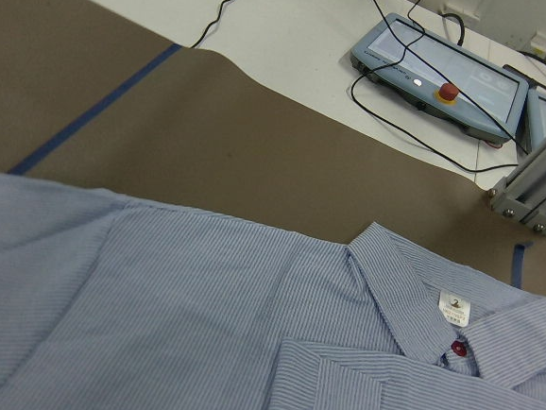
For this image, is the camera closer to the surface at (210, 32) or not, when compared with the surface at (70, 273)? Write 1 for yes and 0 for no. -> 0
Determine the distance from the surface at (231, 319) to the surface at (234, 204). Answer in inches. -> 4.0in.
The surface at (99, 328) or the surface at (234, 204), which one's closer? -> The surface at (99, 328).
